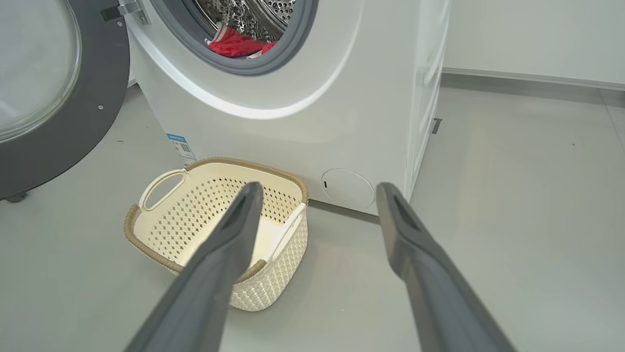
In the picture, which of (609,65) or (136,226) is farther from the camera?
(609,65)

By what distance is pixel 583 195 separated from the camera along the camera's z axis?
1.948 ft

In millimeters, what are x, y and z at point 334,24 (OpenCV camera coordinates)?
(29, -200, 393)

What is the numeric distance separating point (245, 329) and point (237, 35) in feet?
1.671

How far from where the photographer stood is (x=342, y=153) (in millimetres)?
510

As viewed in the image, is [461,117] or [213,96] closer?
[213,96]

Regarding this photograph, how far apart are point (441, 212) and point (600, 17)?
0.636 meters

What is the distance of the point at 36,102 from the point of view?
41.4 cm

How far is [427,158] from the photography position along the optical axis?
2.418 feet

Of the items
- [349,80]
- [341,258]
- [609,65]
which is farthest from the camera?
[609,65]

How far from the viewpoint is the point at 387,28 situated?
1.174 feet

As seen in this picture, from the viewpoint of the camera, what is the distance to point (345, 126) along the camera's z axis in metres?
0.470

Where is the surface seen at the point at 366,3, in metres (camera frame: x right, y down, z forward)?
(0.063, -0.202, 0.350)

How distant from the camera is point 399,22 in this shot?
35.0 centimetres

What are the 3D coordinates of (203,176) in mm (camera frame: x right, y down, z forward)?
(-217, 1, 584)

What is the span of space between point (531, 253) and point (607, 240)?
144mm

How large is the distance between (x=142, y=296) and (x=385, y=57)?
0.578 metres

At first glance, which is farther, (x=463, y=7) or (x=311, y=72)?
(x=463, y=7)

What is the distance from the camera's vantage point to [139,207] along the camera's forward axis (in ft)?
1.584

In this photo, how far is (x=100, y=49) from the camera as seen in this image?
0.467m

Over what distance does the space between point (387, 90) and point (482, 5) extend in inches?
23.66

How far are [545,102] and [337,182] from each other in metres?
0.750

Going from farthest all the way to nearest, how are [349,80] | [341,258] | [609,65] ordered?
[609,65] > [341,258] > [349,80]
